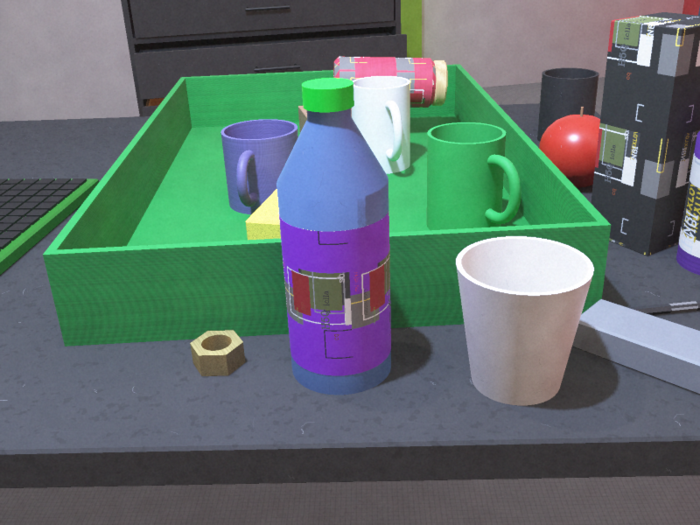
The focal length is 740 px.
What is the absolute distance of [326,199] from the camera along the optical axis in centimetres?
42.2

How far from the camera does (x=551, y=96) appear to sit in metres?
0.924

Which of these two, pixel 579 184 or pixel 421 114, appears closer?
pixel 579 184

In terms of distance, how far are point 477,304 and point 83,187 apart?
54.8 cm

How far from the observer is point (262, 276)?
530 mm

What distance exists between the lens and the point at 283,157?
744mm

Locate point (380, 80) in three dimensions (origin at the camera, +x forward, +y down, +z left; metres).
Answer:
(0.881, -0.216, -0.036)

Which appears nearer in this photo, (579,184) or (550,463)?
(550,463)

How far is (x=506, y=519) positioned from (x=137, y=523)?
653 mm

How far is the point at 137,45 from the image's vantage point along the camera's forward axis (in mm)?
2431

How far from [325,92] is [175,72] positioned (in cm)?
190.7

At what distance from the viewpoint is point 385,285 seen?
1.531ft

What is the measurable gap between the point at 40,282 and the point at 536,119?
716 mm

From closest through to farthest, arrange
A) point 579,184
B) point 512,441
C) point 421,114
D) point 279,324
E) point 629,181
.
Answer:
point 512,441 → point 279,324 → point 629,181 → point 579,184 → point 421,114

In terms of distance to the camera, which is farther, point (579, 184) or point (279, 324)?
point (579, 184)

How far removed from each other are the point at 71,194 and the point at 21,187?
6.6 cm

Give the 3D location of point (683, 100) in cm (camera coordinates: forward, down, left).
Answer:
(59.5, -13.1, -26.9)

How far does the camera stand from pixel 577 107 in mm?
917

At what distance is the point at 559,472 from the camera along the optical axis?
44.2 centimetres

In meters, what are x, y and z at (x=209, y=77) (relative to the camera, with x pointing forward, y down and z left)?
(1.051, -0.263, 0.200)

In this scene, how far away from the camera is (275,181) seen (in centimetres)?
74.9

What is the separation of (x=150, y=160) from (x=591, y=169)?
0.473 metres

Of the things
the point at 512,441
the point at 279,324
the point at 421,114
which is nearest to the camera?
the point at 512,441
